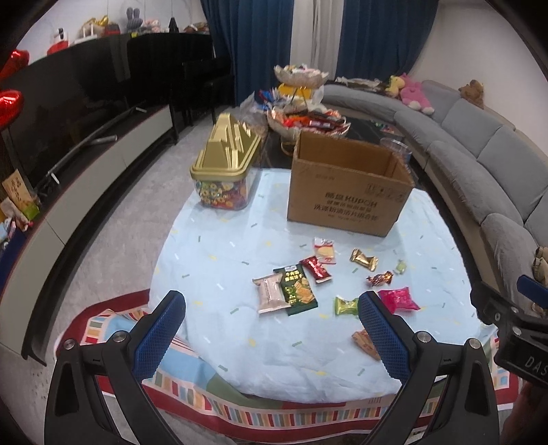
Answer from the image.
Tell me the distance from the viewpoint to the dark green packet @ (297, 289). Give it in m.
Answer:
0.341 m.
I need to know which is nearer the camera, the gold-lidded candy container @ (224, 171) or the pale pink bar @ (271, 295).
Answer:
The pale pink bar.
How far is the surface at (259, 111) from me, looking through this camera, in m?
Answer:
0.700 m.
